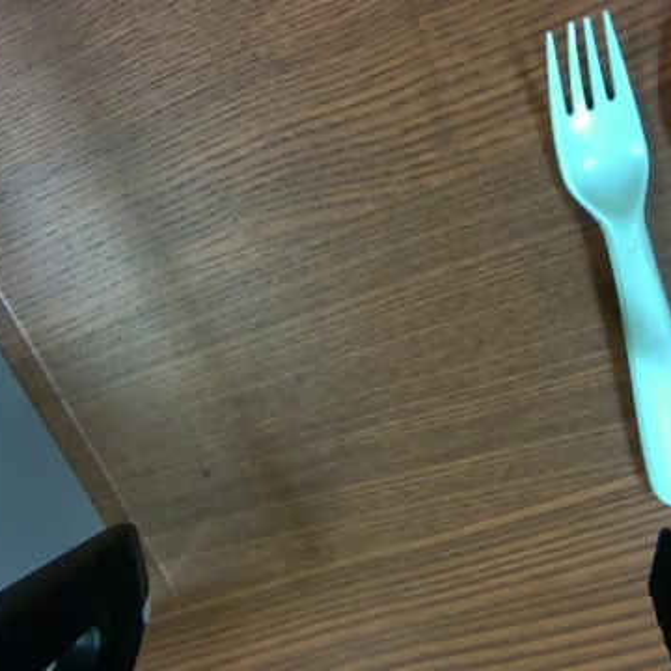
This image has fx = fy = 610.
Would the fork at [599, 138] survive a crop that discards everything to the left of the gripper?
Yes.

If a hook dragged the fork at [599, 138] horizontally until it reached the nearer side edge of the picture, would it move right or left?
Right.

